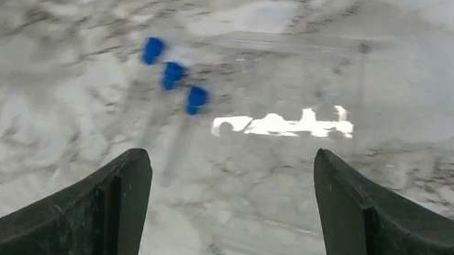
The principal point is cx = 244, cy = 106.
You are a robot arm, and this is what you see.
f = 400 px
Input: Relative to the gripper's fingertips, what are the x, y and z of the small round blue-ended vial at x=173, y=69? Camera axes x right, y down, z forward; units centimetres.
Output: (-4.2, -4.3, 11.5)
